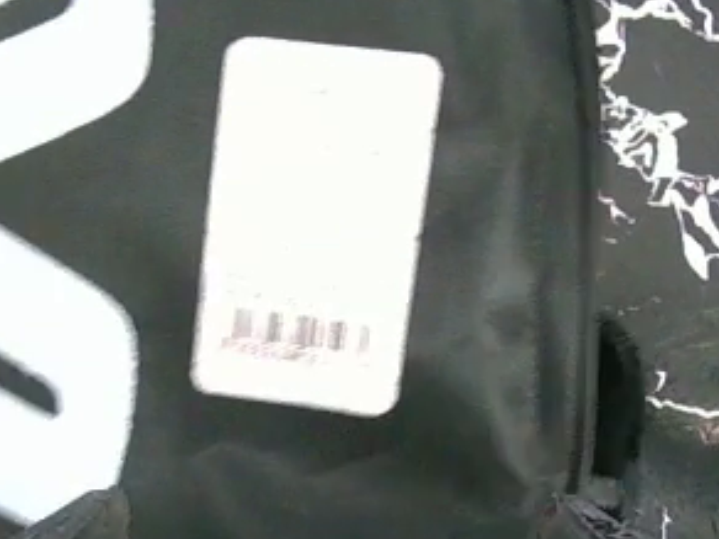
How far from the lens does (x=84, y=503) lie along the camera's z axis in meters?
0.132

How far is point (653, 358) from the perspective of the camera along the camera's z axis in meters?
0.301

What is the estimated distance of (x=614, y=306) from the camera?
29.5 centimetres

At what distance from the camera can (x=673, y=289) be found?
0.302 m

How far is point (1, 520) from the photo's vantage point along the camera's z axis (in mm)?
223

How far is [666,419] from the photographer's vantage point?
30.4cm

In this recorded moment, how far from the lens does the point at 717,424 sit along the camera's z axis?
0.312m

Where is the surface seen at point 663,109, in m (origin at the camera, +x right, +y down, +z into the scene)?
(0.091, -0.047, 0.298)

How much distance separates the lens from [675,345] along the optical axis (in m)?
0.304

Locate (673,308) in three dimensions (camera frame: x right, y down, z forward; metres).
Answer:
(0.098, 0.013, 0.303)

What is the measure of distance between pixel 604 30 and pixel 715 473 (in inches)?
5.73

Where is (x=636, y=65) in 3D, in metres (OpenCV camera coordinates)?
(0.082, -0.060, 0.294)

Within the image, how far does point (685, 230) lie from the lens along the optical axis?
30.3cm
